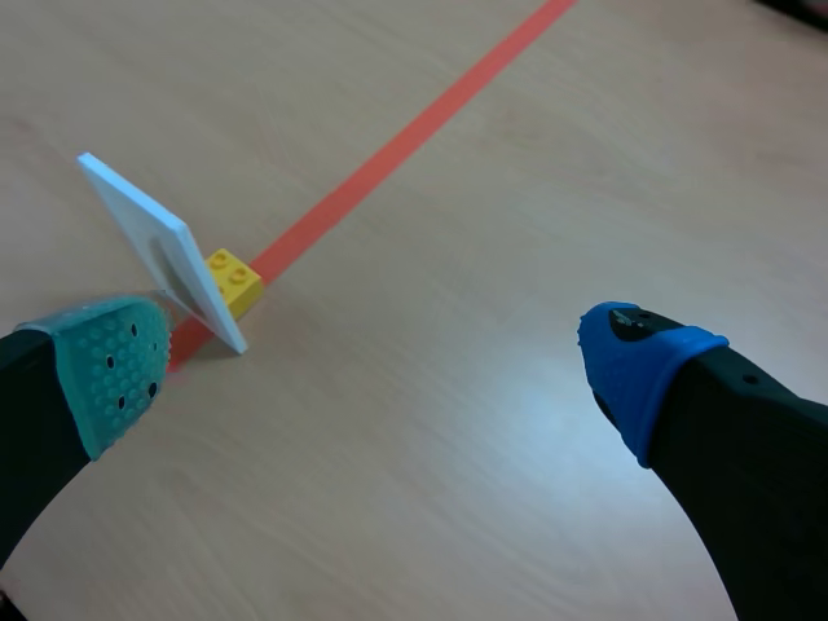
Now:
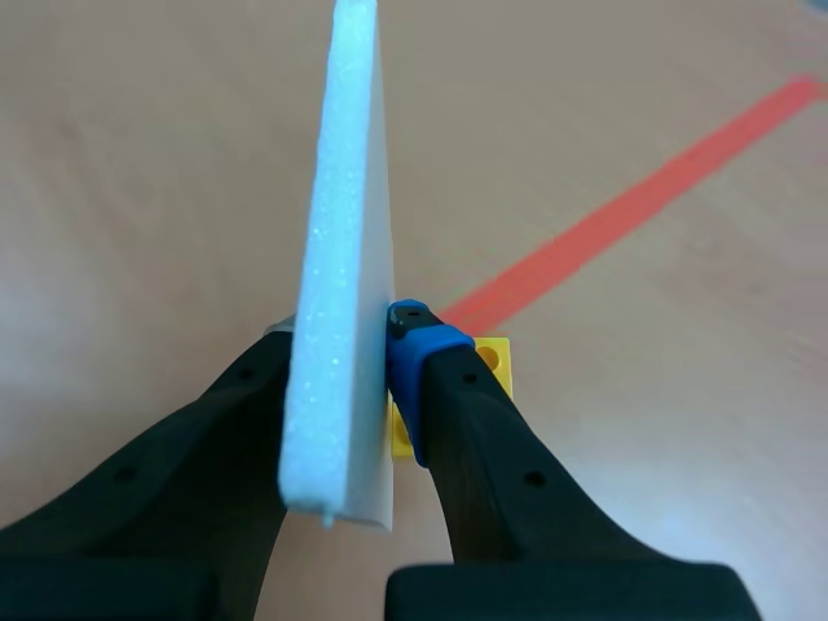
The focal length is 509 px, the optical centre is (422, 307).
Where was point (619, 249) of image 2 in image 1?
[453, 127]
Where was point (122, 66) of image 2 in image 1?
[46, 59]
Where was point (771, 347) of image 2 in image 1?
[561, 171]
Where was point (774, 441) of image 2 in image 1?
[563, 227]
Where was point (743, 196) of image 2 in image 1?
[540, 74]
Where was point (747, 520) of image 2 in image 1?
[547, 274]
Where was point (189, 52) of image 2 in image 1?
[98, 38]
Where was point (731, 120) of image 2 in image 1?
[530, 19]
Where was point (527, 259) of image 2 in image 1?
[389, 145]
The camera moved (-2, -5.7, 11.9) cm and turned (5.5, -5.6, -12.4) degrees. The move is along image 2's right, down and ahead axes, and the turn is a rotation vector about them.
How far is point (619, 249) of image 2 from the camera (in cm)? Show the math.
In image 1: (453, 127)
Lens distortion: small
Without the rotation = (453, 127) rotated by (-5.5, 5.6, 12.4) degrees = (534, 194)
Disparity in x = 534 - 619 = -85 px
Pixels from centre = 534 - 422 = 112 px
Depth = (focal length * move right - pixels from centre * move ahead) / disparity = (509 * (-2) - 112 * 11.9) / (-85) = (-1018 - 1332.8) / (-85) = -2350.8 / (-85) = 27.7 cm
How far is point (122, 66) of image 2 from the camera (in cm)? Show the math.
In image 1: (46, 59)
Lens distortion: small
Without the rotation = (46, 59) rotated by (-5.5, 5.6, 12.4) degrees = (181, 67)
Disparity in x = 181 - 122 = 59 px
Pixels from centre = 181 - 422 = -241 px
Depth = (focal length * move right - pixels from centre * move ahead) / disparity = (509 * (-2) - (-241) * 11.9) / 59 = (-1018 - (-2867.9)) / 59 = 1849.9 / 59 = 31.4 cm
